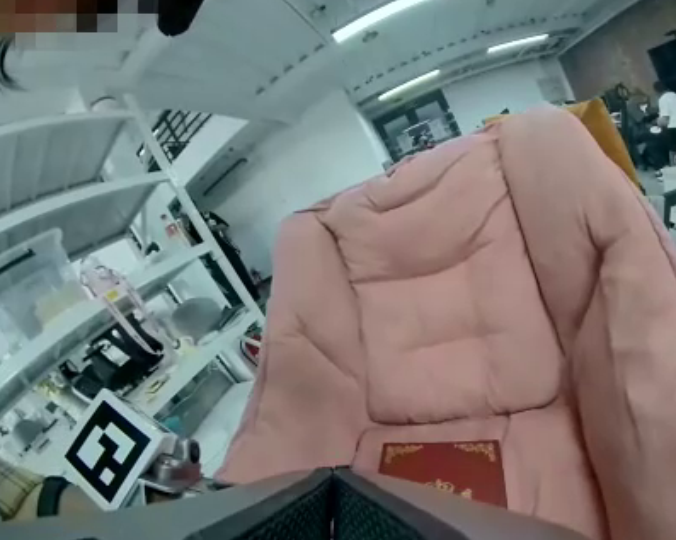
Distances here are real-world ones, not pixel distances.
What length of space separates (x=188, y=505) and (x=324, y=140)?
462.5cm

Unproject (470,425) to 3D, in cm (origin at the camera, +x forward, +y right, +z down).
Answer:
(34.3, 22.3, 24.4)

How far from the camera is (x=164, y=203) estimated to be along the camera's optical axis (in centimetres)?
121.1

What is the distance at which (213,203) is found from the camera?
16.057ft

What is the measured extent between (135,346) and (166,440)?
1.947m

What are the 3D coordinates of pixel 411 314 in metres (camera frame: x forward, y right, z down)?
(0.465, 0.137, 0.079)

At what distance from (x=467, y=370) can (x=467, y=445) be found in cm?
13.7

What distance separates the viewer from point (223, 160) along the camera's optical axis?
13.783ft

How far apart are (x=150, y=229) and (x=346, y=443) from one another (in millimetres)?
1517

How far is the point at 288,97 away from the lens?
358.1 cm

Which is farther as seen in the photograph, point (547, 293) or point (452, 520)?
point (547, 293)

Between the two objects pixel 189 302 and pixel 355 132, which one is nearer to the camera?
pixel 189 302

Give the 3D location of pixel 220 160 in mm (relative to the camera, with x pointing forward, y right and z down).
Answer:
(4105, -1907, -1872)

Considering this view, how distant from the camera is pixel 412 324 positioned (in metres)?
0.458

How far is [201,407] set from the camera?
134.8 cm

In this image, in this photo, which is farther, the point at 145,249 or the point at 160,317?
the point at 145,249

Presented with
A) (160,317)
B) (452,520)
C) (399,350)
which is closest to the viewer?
(452,520)

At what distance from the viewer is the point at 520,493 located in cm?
19.5

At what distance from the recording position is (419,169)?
0.469 metres

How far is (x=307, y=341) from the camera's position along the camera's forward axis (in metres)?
0.455

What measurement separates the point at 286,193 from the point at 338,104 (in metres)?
1.647

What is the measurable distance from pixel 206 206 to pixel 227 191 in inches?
23.26

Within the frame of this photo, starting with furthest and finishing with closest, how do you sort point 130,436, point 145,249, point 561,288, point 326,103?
point 326,103, point 145,249, point 561,288, point 130,436
